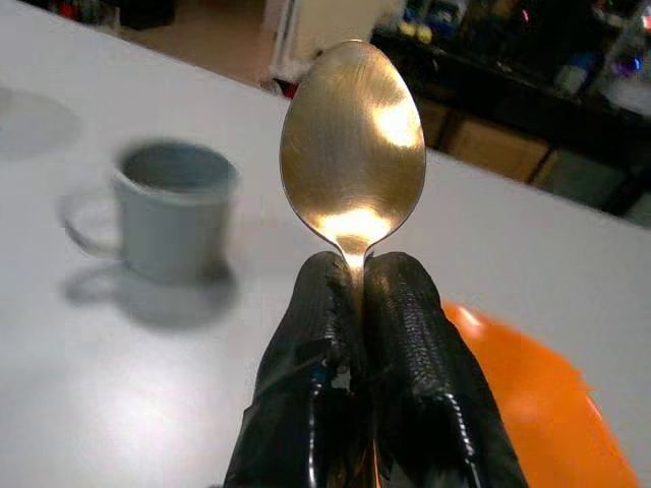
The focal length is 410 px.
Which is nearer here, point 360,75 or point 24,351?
point 360,75

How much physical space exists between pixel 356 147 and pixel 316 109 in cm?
1.6

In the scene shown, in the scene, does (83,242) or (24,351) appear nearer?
(24,351)

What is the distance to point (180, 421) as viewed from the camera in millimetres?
234

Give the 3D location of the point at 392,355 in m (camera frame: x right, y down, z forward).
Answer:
(0.010, 0.018, 0.065)

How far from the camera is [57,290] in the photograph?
27.5 centimetres

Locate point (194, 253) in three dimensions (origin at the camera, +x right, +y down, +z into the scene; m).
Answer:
(-0.092, 0.009, 0.288)

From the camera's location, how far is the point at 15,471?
0.644 ft

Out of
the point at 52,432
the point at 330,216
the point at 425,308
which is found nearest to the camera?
the point at 425,308

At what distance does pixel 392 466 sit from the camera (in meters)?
0.06

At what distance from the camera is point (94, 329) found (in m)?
0.26

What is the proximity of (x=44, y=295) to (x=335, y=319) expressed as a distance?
0.28 metres

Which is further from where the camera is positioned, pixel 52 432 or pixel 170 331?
pixel 170 331

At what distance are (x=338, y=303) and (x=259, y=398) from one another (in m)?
0.02

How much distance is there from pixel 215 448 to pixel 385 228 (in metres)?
0.18

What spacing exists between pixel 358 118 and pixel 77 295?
9.80 inches

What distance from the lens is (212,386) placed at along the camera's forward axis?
256mm

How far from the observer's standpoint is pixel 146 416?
9.12 inches

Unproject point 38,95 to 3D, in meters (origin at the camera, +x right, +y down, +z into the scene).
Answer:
(-0.335, -0.171, 0.478)

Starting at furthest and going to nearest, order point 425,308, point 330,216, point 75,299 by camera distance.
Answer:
point 75,299 → point 330,216 → point 425,308

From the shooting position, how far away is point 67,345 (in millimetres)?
249

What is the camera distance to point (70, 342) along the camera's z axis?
252mm

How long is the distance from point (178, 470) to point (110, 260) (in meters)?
0.16
